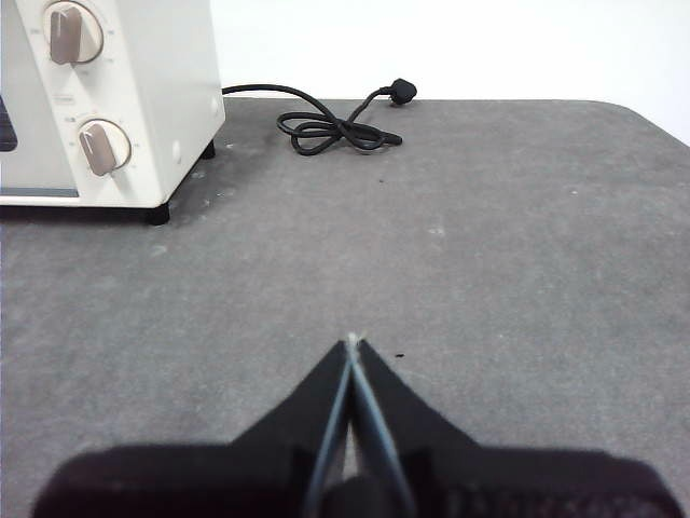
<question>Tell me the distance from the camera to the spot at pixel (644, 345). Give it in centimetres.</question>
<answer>The depth is 30.2 cm.</answer>
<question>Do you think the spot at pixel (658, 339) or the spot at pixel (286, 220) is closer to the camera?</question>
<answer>The spot at pixel (658, 339), I think.</answer>
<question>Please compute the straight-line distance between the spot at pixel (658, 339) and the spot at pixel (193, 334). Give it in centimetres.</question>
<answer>Just about 29.3 cm.</answer>
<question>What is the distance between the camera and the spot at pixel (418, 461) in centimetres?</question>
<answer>That's 6.3 cm.</answer>
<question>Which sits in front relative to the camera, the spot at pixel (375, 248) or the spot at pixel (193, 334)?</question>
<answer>I'd say the spot at pixel (193, 334).</answer>
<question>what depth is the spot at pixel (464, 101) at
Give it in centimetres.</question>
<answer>73.6 cm.</answer>
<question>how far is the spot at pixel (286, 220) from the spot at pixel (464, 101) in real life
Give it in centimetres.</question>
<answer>43.3 cm</answer>
